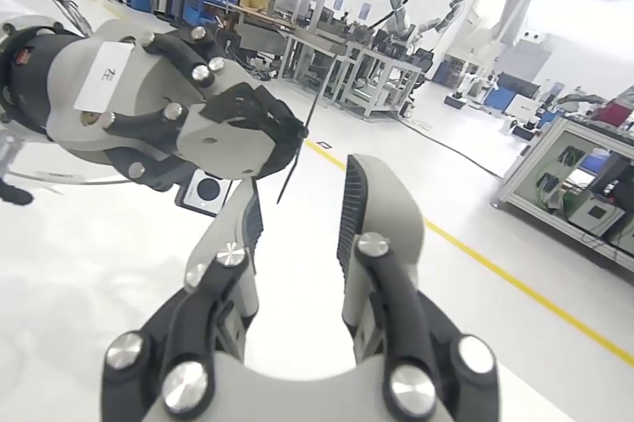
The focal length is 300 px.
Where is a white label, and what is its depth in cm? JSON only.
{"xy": [105, 74], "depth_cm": 14.7}
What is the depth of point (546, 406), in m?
0.357
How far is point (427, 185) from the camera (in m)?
2.723
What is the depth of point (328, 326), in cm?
35.9
